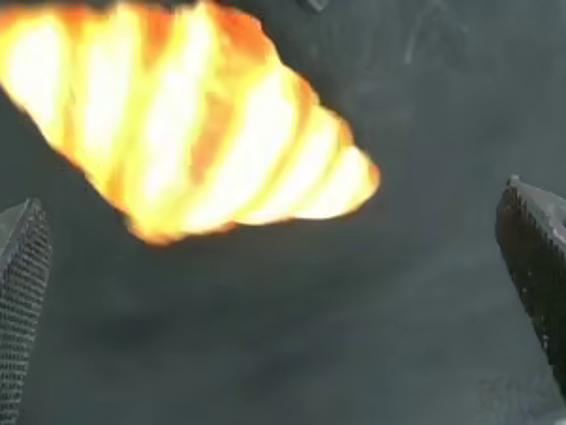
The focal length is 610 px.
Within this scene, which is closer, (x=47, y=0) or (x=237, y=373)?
(x=47, y=0)

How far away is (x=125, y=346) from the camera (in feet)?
0.843

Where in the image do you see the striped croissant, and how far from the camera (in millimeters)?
[179, 110], 188 millimeters

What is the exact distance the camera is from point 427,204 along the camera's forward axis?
0.308 meters

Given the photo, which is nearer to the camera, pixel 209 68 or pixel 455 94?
pixel 209 68

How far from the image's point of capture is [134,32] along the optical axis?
0.189 m

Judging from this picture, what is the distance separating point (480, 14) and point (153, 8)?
0.512ft

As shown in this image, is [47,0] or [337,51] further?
[337,51]

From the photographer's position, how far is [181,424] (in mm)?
287

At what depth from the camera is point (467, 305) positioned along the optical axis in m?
0.350

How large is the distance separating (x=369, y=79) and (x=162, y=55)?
0.108m

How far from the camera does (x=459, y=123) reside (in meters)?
0.300

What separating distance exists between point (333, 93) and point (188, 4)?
7.4cm

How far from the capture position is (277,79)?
0.683 feet

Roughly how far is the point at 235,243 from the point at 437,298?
0.131 m

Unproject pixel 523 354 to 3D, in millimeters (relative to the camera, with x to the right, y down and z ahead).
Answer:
(150, 90, 395)

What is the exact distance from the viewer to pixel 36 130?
0.209 metres

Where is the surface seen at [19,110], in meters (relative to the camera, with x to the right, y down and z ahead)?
(-0.092, -0.036, 0.204)
